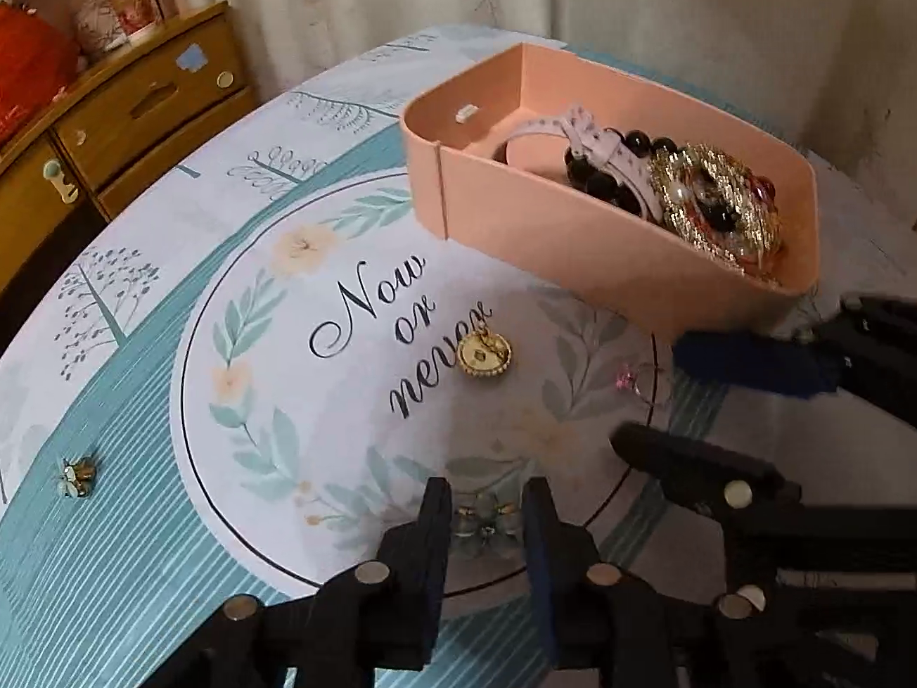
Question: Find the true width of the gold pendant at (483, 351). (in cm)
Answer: My estimate is 1.9 cm.

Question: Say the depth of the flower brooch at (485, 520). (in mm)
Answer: The camera is 126 mm from the flower brooch at (485, 520).

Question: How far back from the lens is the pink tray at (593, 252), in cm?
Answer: Around 14.2 cm.

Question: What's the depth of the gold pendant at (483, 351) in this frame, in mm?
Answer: 153 mm.

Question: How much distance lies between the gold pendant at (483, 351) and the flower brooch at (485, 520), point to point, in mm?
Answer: roughly 59 mm

